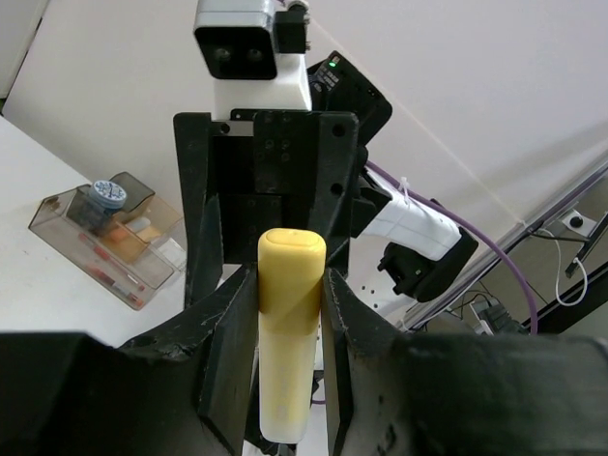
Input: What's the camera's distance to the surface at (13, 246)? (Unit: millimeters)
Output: Approximately 570 mm.
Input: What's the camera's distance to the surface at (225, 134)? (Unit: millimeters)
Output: Approximately 237 mm.
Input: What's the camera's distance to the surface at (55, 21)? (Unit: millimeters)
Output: Approximately 753 mm.
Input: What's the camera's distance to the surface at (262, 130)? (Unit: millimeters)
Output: Approximately 228 mm.
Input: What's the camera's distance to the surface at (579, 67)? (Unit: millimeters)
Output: Approximately 696 mm.
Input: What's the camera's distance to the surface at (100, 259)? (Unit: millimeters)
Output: Approximately 669 mm.
